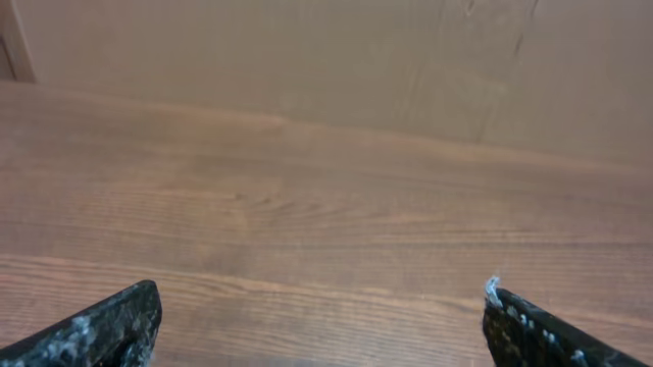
Roughly how far is point (x=597, y=311) from point (x=408, y=290) in the actual scene? [metres]
Answer:
about 0.186 m
What's the distance from my viewpoint to point (x=408, y=290)? [metres]
Answer:
about 0.308 m
Give me the range from the camera to point (x=44, y=290). [metres]
Answer:
about 0.259 m
Of point (x=199, y=31) and point (x=597, y=311), which is a longer way from the camera?
Answer:
point (x=199, y=31)
